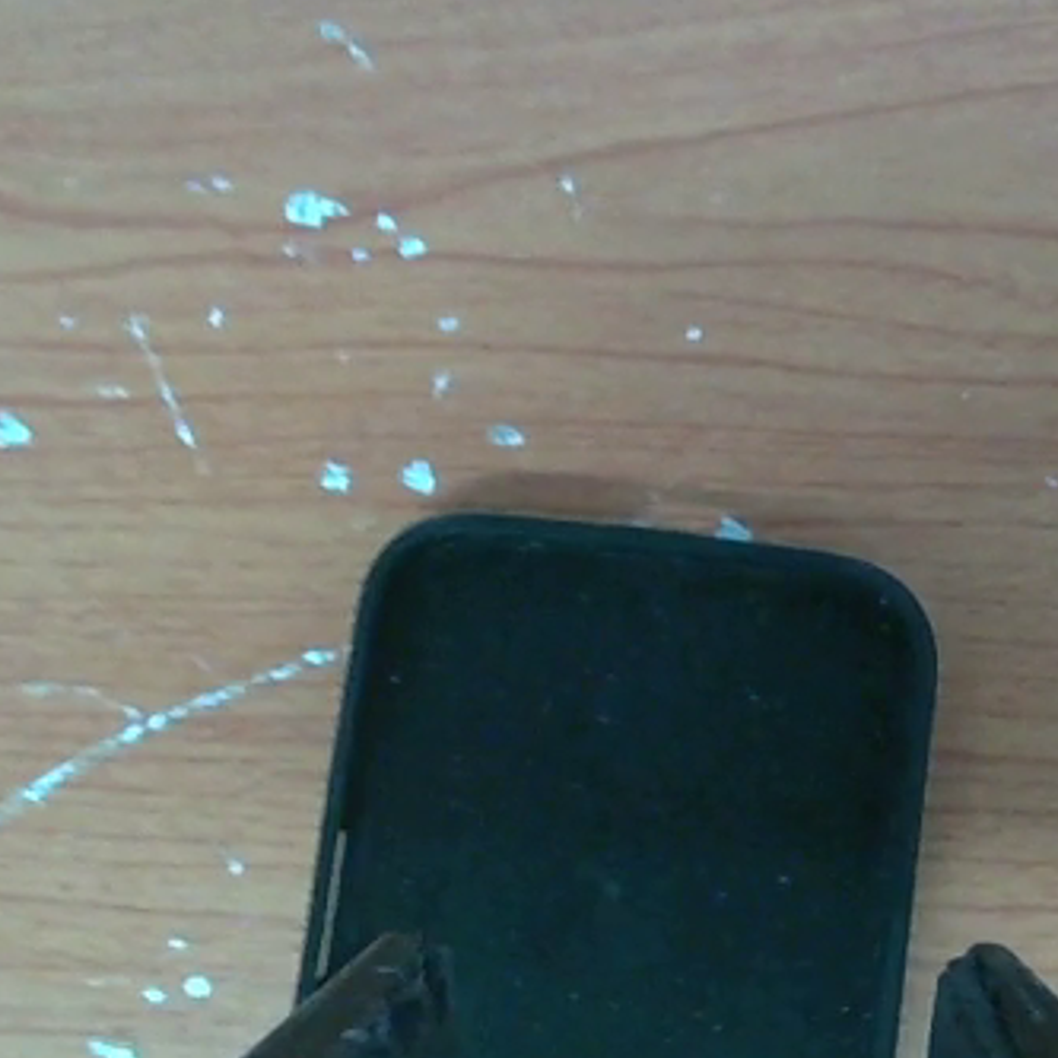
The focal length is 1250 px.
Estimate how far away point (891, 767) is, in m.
0.158
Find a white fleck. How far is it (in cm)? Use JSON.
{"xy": [306, 208], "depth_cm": 18.1}
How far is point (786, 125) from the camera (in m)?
0.173
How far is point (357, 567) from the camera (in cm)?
17.5
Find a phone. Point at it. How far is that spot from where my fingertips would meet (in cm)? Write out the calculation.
Where the fingertips would meet: at (701, 989), depth: about 9.6 cm
Phone: at (630, 764), depth: about 16.3 cm
Ahead = object depth - fingertip depth = 16.3 - 9.6 = 6.7 cm
Right of the fingertips: about -0.8 cm
Down from the fingertips: about -0.7 cm
Distance = sqrt(ahead^2 + right^2 + down^2) = sqrt(6.7^2 + (-0.8)^2 + (-0.7)^2) = 6.8 cm
